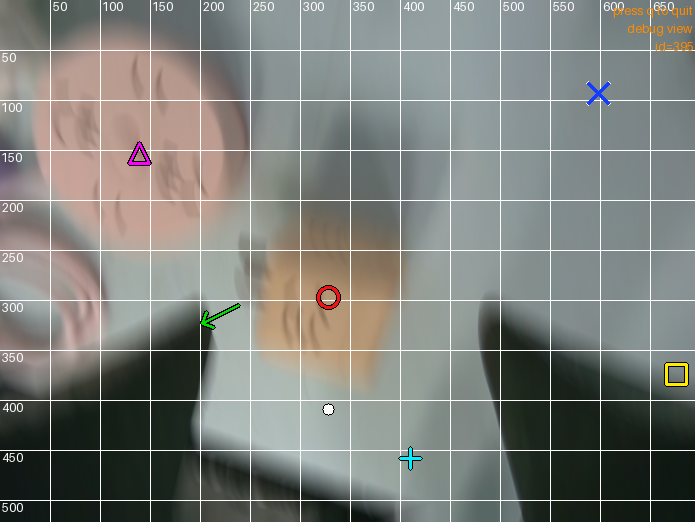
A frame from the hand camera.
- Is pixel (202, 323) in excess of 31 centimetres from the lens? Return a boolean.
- false
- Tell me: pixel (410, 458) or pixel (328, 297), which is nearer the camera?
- pixel (328, 297)
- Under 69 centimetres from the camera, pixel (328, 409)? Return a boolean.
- true
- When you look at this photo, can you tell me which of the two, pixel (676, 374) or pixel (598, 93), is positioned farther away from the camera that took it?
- pixel (676, 374)
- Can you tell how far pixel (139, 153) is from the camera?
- 22.1 centimetres
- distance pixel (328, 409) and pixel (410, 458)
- 6.1 centimetres
